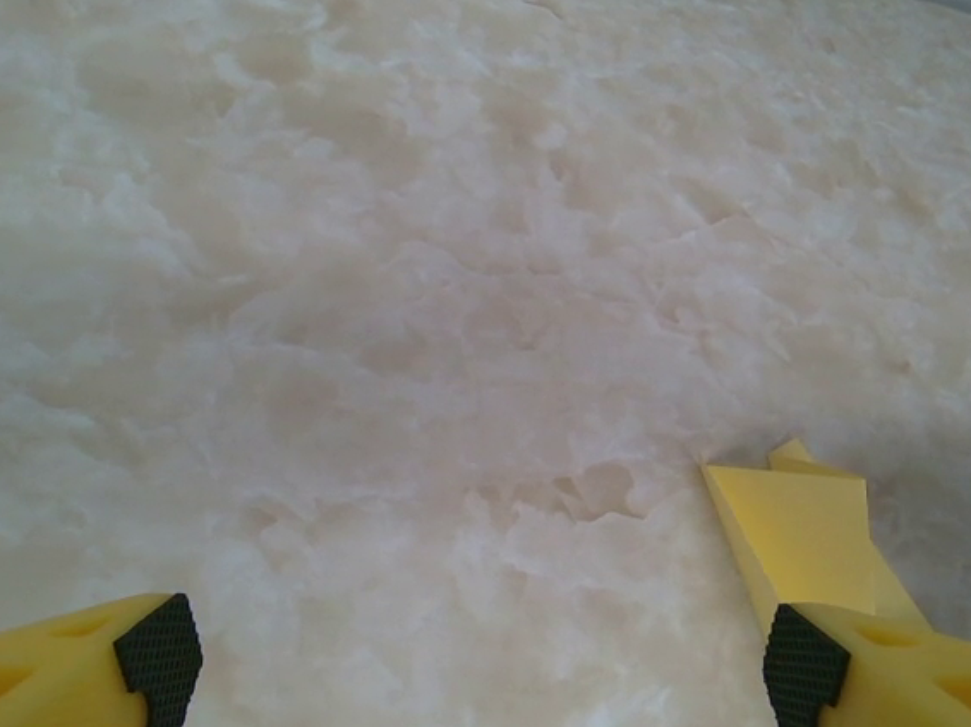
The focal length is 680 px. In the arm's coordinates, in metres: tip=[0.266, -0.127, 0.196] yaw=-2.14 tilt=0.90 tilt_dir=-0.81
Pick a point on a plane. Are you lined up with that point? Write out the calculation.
Plane: pixel (800, 534)
Spot straight below the gripper: (336, 661)
Offset right in the picture ≈ 0.192 m
Offset up in the picture ≈ 0.054 m
Picture right, in the arm's axes = (cos(yaw), sin(yaw)) = (cos(-2.14), sin(-2.14)) = (-0.539, -0.842)
Picture up, in the arm's axes = (-sin(yaw), cos(yaw)) = (0.842, -0.539)
Move = offset right × picture right + offset up × picture up = 0.192 × (-0.539, -0.842) + 0.054 × (0.842, -0.539) = (-0.058, -0.191) m
New position = tip + move = (0.266, -0.127) + (-0.058, -0.191) = (0.208, -0.318) m
Length of the move = √((-0.058)² + (-0.191)²) = 0.200 m
Lined up (within 0.02 m)? 0.200 ≥ 0.02, so no
